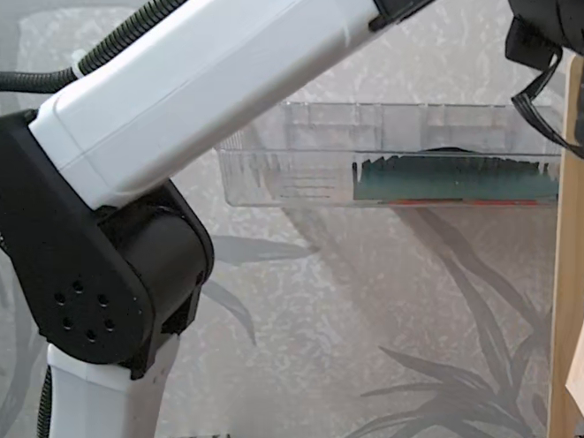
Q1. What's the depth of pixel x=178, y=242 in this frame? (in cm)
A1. 37 centimetres

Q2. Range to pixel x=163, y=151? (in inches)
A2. 13 inches

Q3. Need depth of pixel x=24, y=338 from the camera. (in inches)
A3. 32 inches

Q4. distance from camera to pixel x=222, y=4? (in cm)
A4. 29 centimetres

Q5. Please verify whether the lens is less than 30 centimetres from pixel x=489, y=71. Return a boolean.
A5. false

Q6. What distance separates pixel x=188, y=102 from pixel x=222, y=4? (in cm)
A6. 4 centimetres

